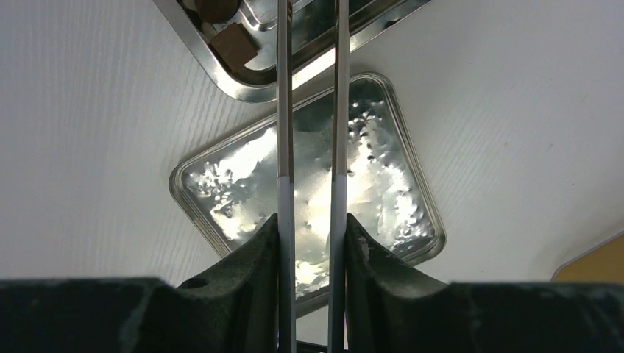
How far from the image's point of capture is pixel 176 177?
0.804 feet

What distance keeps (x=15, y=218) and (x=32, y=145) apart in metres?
0.067

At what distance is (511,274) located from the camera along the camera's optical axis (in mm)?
333

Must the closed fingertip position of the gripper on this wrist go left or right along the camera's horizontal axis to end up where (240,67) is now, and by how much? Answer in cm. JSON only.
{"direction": "left", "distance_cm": 4.8}

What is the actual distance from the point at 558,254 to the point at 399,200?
19.6cm

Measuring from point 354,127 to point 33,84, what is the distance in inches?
8.72

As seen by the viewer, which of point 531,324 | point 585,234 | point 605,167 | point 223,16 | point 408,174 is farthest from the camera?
point 585,234

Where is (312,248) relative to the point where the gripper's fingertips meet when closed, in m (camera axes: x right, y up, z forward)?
(-0.002, -0.045, 0.137)

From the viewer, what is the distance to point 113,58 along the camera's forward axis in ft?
0.684

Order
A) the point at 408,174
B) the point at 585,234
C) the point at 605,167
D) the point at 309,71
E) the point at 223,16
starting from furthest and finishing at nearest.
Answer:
the point at 585,234, the point at 605,167, the point at 408,174, the point at 309,71, the point at 223,16

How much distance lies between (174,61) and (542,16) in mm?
264

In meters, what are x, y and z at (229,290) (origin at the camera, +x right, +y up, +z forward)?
(-0.016, -0.021, 0.059)

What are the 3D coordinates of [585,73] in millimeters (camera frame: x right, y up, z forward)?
(214, 83, 251)

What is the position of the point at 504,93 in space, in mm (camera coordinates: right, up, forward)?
(148, 67, 250)

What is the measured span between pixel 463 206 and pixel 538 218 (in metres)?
0.083

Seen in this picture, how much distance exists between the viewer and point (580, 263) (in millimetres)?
332

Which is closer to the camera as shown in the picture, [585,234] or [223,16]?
[223,16]

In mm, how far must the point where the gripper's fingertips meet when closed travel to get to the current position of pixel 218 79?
124

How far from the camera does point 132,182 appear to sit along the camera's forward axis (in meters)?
0.245

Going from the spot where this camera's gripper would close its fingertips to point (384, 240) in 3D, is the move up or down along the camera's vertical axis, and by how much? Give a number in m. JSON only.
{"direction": "down", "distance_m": 0.039}

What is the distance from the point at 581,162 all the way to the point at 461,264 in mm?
142

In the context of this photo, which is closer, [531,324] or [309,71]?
[531,324]

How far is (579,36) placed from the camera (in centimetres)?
23.8

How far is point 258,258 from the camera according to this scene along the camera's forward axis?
9.0 cm

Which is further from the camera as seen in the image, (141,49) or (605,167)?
(605,167)

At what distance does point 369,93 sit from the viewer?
0.775ft

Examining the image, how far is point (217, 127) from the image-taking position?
0.772ft
